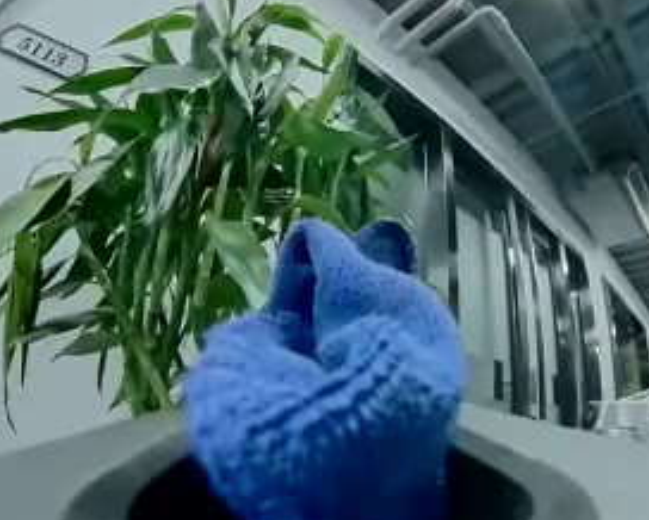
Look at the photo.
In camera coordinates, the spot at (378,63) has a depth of 65.6 inches.
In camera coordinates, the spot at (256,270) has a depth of 11.2 inches.
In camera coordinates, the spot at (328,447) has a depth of 2.6 inches.
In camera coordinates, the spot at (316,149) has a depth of 15.0 inches.
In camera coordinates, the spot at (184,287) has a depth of 15.3 inches.
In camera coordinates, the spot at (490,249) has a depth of 79.8 inches.
